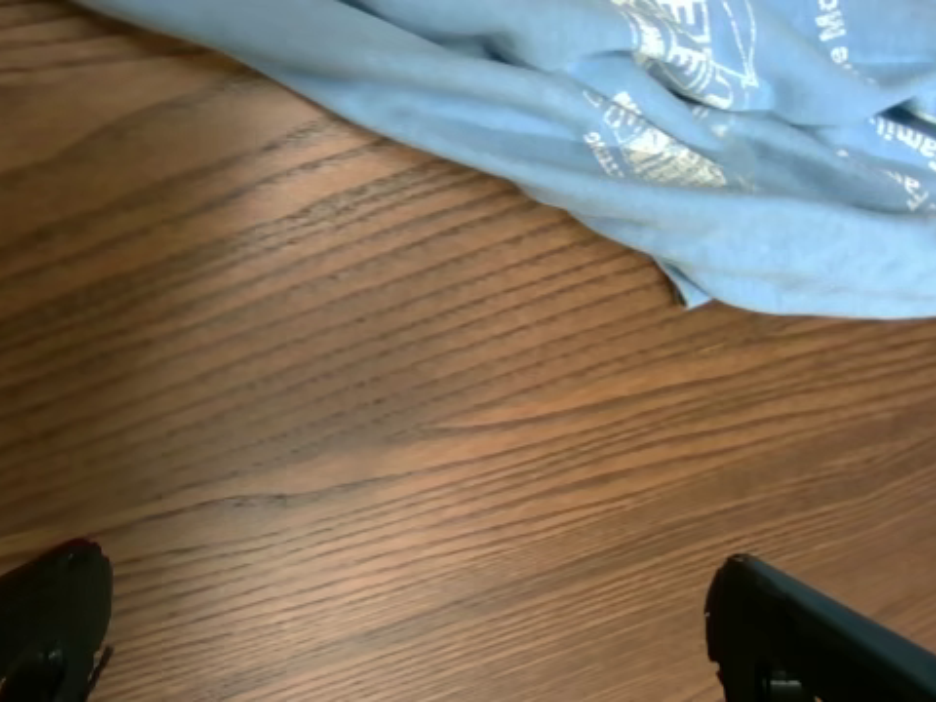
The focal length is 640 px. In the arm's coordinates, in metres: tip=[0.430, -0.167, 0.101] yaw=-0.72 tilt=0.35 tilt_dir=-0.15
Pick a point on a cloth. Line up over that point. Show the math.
Cloth: at (786, 139)
Going straight down, the gripper lands at: (307, 370)
Gap right in the image: about 0.171 m
Gap up in the image: about 0.072 m
Image right, in the arm's axes = (cos(yaw), sin(yaw)) = (cos(-0.72), sin(-0.72)) = (0.752, -0.659)
Image up, in the arm's axes = (-sin(yaw), cos(yaw)) = (0.659, 0.752)
Move = gap right * image right + gap up * image up = 0.171 * (0.752, -0.659) + 0.072 * (0.659, 0.752) = (0.176, -0.059) m
Target = tip + move = (0.430, -0.167) + (0.176, -0.059) = (0.606, -0.226) m
Length of the move = sqrt(0.176^2 + (-0.059)^2) = 0.186 m
Lined up already (within 0.02 m)? 0.186 >= 0.02, so no
